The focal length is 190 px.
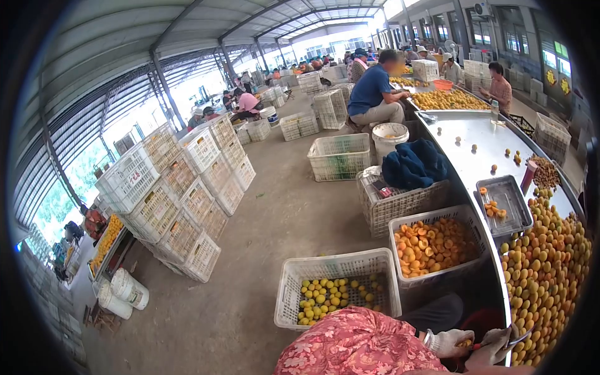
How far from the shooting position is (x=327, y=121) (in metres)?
2.444

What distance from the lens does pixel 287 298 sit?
0.818 metres

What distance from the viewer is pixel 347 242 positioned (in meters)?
1.160

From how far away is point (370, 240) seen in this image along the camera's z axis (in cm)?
111.0

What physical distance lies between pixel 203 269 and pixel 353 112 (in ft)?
6.080

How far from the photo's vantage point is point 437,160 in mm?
814

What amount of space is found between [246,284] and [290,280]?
43.5 centimetres

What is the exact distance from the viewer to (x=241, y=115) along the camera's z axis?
3.335 m

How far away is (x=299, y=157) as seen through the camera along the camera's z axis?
2098 mm

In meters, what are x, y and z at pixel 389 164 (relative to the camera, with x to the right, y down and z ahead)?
(0.501, -0.131, 0.993)

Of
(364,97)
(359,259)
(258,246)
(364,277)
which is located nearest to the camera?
(359,259)

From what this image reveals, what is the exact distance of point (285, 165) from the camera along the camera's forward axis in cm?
211.2

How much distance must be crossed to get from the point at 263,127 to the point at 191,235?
2178 millimetres

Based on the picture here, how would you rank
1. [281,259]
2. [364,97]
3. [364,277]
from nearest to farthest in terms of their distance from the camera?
[364,277], [281,259], [364,97]

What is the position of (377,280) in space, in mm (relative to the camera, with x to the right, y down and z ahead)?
(426, 519, 922)

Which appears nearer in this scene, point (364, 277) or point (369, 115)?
point (364, 277)

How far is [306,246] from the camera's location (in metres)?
1.258

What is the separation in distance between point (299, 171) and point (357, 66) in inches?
74.57

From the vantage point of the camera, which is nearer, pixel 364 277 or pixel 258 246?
pixel 364 277

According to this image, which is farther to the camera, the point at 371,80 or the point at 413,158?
the point at 371,80

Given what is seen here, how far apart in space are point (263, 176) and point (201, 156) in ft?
2.610

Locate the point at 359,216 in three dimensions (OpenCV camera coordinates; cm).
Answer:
(41.3, 20.3, 127.5)

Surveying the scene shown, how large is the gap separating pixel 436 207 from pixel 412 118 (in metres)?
1.233
